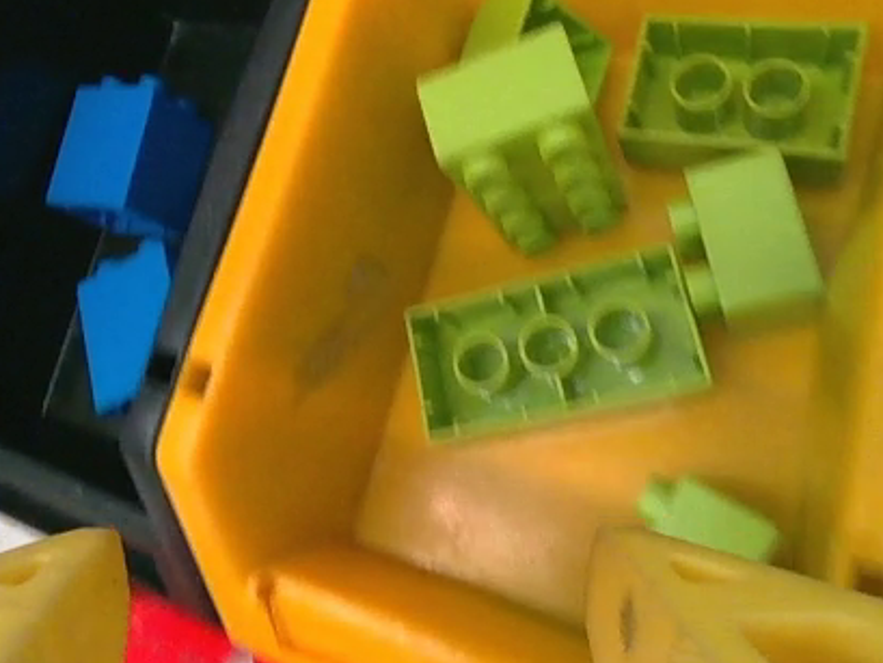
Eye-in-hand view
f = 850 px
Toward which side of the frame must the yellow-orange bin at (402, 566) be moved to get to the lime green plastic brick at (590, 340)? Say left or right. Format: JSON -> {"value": "right"}
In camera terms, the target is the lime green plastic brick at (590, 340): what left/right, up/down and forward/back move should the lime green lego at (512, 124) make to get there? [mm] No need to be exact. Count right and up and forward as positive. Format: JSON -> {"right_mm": 23, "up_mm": -45, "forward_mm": 29}
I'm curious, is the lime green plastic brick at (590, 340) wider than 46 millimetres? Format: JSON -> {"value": false}
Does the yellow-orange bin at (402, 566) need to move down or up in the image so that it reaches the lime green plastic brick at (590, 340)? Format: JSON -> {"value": "up"}
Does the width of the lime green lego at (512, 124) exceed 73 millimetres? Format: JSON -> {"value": false}
